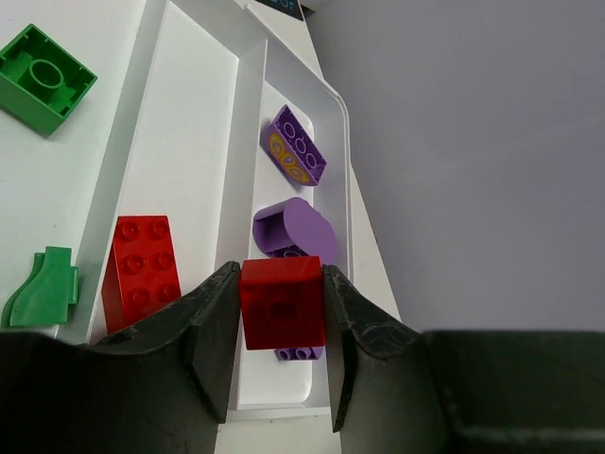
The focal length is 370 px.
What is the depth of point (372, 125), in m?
0.468
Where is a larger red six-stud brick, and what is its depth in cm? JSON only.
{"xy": [143, 270], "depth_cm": 17.7}
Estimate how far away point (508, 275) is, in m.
0.418
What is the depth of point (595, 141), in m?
0.354
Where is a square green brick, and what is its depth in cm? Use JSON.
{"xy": [44, 77], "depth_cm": 16.4}
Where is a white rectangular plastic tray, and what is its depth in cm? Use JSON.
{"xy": [248, 141], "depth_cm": 25.8}
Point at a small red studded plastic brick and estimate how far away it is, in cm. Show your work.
Pixel: (282, 307)
Opposite edges: (280, 257), (284, 348)
Apparent span = √((284 − 280)² + (348 − 257)²) = 91 px
Actual span ≈ 3.5 cm
Depth = focal length × actual span ÷ apparent span = 370 × 3.5 ÷ 91 = 14.2 cm
